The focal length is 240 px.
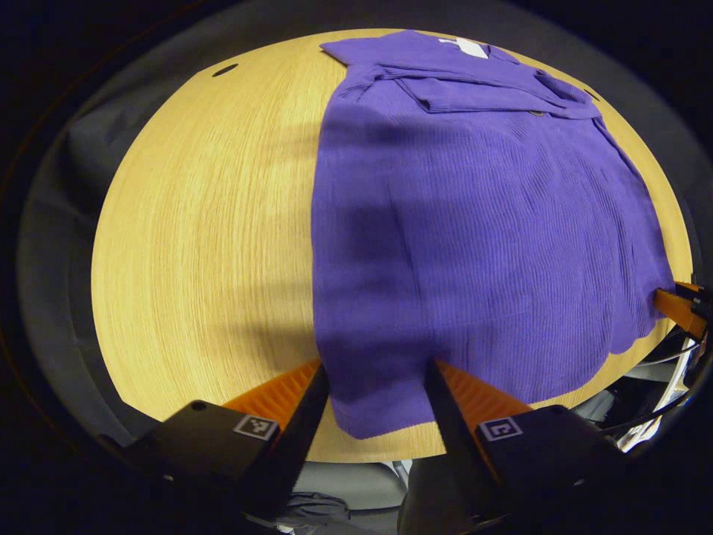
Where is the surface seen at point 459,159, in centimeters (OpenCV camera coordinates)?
(7.8, -9.7, 15.5)

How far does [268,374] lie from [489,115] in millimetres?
320

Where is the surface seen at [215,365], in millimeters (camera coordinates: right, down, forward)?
(-118, 89, 154)

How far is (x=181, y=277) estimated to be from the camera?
0.167m

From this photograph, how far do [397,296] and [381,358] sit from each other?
47 millimetres

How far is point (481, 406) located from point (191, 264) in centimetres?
22.8

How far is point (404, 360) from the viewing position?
0.141 meters

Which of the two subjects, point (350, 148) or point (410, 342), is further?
point (350, 148)

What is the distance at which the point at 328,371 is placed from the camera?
0.470ft

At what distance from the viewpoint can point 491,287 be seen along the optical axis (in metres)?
0.141

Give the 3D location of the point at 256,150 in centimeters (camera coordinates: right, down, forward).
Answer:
(-9.2, -12.0, 17.7)

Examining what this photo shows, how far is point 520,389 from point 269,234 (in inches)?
9.17

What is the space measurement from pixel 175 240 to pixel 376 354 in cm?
20.6

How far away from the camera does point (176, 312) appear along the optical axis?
0.163m

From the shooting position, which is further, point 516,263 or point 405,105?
point 405,105

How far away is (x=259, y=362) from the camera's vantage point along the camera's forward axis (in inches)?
5.95

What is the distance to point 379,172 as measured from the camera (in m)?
0.162

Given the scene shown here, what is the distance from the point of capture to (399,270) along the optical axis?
150mm

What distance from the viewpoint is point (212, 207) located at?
0.173 meters

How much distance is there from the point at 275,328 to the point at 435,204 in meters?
0.147

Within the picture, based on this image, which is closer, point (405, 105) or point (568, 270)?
point (568, 270)
